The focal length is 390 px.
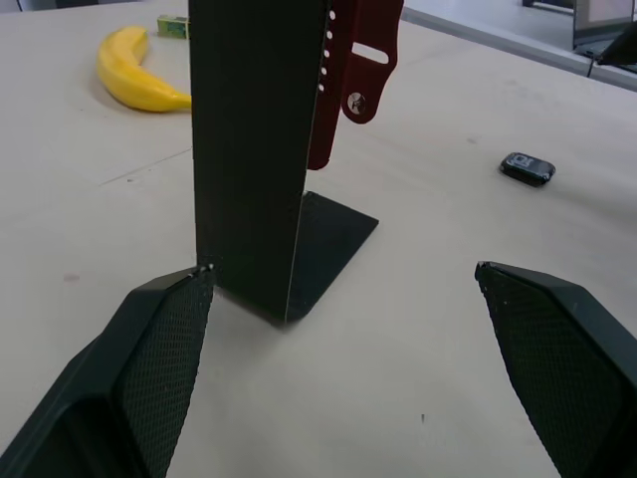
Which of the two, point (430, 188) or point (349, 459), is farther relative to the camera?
point (430, 188)

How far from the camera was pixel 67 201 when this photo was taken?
0.775 feet

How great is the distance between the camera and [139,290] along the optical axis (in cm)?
7.6

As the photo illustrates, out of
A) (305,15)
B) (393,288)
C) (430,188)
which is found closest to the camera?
(305,15)

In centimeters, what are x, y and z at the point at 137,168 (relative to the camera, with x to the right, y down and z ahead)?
(-12.2, -4.8, 27.0)

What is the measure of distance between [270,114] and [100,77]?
29.5 cm

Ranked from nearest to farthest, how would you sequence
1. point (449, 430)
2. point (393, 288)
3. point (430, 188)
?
point (449, 430)
point (393, 288)
point (430, 188)

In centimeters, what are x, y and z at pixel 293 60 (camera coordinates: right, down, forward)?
(-0.6, -5.2, 11.3)

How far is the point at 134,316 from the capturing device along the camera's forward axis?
0.225 ft

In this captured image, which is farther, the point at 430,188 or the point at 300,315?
the point at 430,188

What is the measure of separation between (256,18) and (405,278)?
14.9 cm

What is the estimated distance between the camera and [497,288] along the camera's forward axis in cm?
9.3

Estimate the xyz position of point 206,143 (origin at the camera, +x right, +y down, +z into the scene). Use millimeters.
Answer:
(-39, -34, 140)

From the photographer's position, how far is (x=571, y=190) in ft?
1.01

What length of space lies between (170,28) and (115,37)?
10.6 cm

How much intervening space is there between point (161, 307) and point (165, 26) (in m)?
0.50

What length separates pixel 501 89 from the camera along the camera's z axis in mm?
495

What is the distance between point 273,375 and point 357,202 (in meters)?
0.14

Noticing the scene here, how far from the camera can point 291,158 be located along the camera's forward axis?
0.13 m

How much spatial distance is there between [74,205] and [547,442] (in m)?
0.26

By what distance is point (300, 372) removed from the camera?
0.16 meters

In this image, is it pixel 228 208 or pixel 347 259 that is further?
pixel 347 259

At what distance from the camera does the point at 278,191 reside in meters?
0.14
